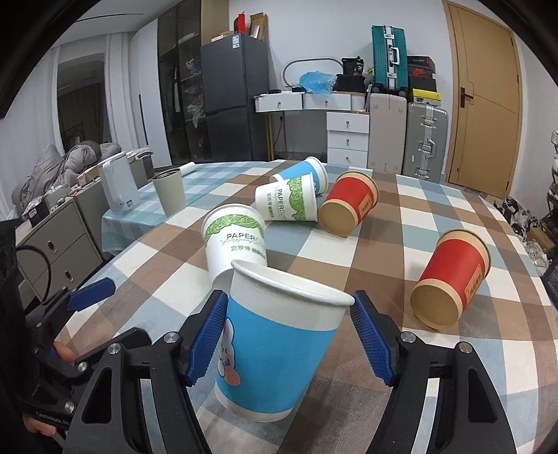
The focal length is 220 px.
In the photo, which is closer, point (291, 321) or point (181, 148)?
point (291, 321)

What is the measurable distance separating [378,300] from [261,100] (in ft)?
6.293

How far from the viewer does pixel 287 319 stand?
0.085 metres

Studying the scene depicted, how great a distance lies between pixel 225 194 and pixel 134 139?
3.184 metres

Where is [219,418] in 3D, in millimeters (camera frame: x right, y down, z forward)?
(-50, 128, 110)

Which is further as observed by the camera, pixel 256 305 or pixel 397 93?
pixel 397 93

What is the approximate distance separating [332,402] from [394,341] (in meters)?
0.090

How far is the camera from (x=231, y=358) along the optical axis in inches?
3.65

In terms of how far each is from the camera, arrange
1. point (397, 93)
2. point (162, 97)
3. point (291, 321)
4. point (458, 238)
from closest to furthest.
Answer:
1. point (291, 321)
2. point (458, 238)
3. point (397, 93)
4. point (162, 97)

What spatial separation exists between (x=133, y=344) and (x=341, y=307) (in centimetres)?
11.9

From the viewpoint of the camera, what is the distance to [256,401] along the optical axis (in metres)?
0.088

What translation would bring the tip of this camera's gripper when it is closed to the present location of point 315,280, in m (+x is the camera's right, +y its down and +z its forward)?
(0.028, 0.005, 0.095)

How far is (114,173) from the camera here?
0.551 metres

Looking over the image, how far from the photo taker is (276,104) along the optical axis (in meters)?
1.550

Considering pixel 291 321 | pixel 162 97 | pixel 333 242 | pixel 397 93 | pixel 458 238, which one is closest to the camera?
pixel 291 321

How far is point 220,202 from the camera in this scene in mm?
403

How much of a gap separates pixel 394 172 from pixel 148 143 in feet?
10.183

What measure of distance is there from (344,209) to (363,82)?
1.703 m

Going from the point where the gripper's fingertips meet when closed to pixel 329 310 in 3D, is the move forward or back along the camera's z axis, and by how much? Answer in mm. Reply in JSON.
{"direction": "back", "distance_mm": 40}

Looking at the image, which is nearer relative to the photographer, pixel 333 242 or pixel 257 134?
pixel 333 242

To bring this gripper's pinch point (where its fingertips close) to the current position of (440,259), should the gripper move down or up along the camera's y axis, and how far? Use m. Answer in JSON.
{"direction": "up", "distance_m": 0.020}

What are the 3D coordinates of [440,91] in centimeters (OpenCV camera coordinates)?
(147.0, -145.1, 127.9)

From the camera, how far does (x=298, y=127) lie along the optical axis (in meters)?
2.017

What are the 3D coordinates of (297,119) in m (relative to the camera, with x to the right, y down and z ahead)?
(0.089, -1.265, 1.972)

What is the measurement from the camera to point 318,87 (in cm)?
140.6

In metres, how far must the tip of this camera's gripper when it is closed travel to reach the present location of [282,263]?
0.121

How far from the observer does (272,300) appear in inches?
3.33
